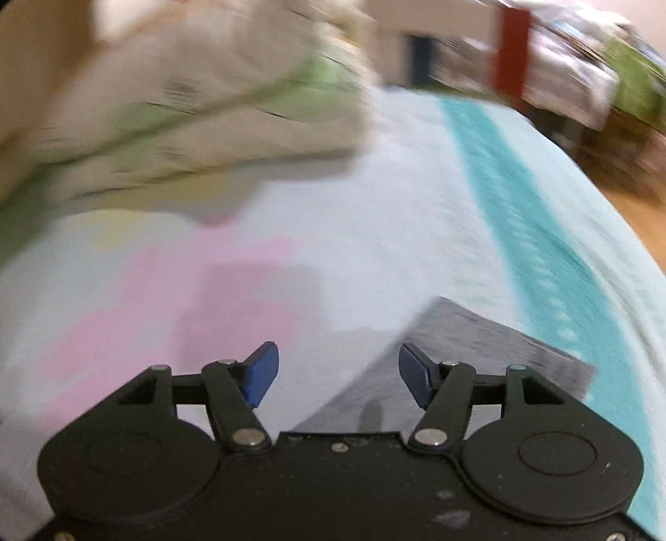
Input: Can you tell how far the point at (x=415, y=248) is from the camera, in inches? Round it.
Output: 10
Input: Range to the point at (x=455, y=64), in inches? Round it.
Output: 25
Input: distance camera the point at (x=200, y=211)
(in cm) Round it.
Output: 32
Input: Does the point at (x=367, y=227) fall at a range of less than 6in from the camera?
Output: No
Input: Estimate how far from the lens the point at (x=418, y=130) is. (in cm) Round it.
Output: 44
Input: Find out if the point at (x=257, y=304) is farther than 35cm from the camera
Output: No
